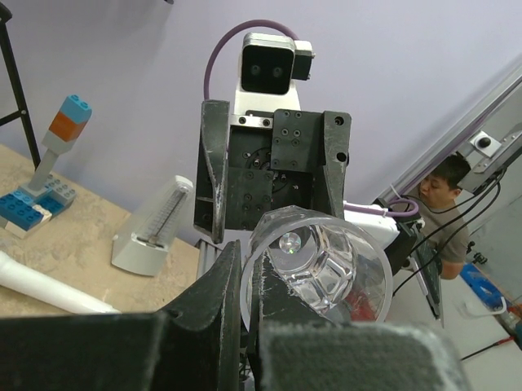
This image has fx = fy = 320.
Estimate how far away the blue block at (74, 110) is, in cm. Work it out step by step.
True span ≈ 3.4 cm
Endpoints: (69, 118), (83, 101)
Span in pixels = √((83 - 69)² + (118 - 101)²) = 22 px
Distance from the camera = focal length × true span / span in pixels = 320 × 3.4 / 22 = 49.5 cm
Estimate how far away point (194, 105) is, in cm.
66.1
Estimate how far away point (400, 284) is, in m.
0.648
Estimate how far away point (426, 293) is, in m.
0.651
